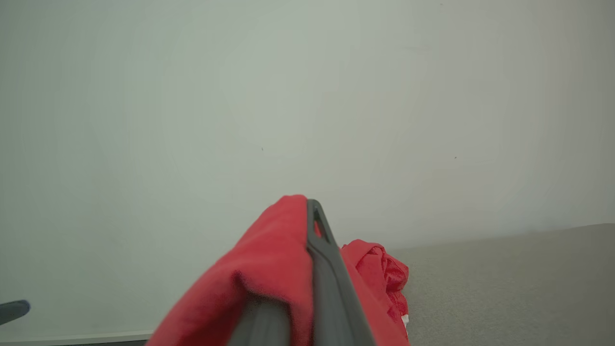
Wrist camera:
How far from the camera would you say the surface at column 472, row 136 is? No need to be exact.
Approximately 668 millimeters.
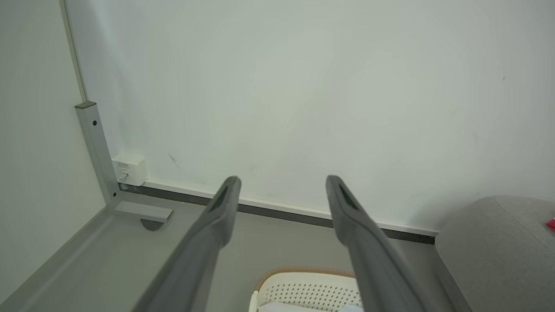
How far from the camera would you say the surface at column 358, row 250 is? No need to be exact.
Approximately 69 millimeters.
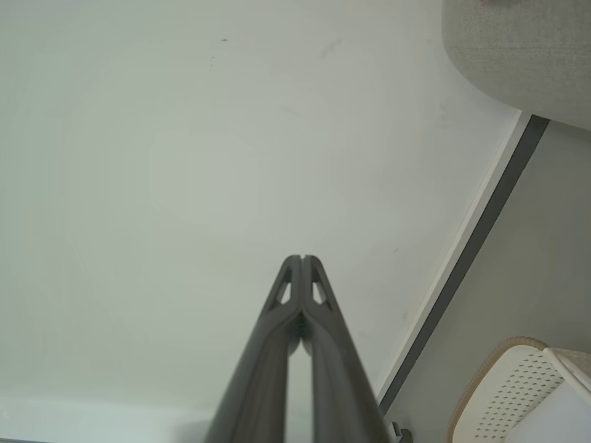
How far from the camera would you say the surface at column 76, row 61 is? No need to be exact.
Approximately 492 millimeters.
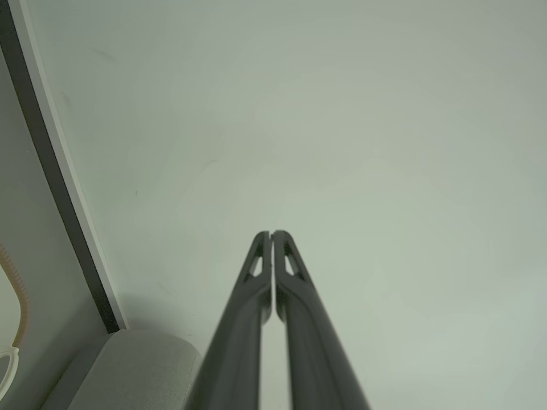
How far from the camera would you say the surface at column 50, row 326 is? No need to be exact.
Approximately 608 millimeters.
